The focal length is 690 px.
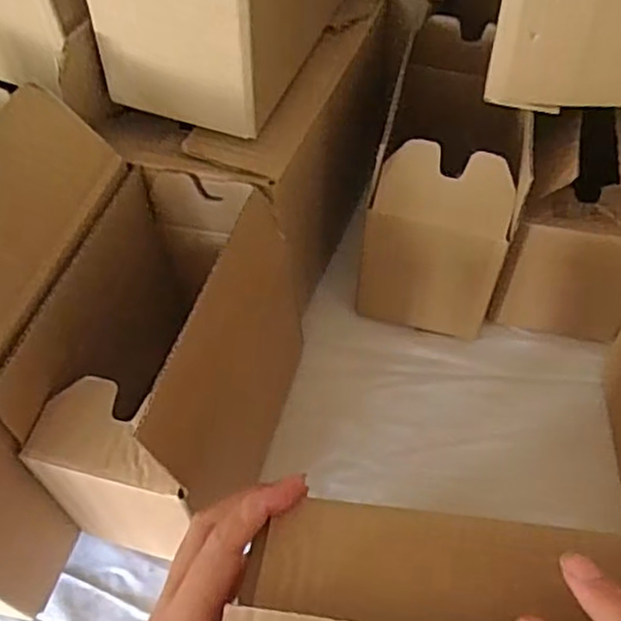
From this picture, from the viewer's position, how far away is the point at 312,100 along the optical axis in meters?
0.448

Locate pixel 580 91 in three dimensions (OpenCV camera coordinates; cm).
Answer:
(16.7, -13.5, 42.3)

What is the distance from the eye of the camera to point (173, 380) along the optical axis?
328 mm

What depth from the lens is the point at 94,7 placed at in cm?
38.9

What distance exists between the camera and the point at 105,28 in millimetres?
398

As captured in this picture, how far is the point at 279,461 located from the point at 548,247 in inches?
9.14

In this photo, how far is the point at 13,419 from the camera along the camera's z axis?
0.348m

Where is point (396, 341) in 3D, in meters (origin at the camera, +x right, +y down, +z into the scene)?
(0.066, 0.024, 0.523)

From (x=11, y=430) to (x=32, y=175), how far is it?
13.2cm

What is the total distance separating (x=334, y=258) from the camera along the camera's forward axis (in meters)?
0.574

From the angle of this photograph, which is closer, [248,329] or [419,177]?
[248,329]

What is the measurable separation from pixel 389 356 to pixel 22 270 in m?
0.267

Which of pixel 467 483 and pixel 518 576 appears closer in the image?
pixel 518 576

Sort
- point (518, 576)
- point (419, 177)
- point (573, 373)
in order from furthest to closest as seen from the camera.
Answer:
point (573, 373)
point (419, 177)
point (518, 576)

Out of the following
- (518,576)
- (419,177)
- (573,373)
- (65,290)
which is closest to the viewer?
(518,576)

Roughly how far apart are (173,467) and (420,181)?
0.783ft

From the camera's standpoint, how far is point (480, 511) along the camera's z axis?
45.6 centimetres

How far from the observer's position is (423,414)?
48.8cm

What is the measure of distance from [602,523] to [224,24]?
379 mm

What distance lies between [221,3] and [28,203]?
0.468 ft

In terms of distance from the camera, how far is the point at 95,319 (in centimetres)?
40.6

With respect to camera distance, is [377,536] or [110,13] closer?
[377,536]

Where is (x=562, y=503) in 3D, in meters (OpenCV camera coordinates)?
(0.168, 0.129, 0.453)
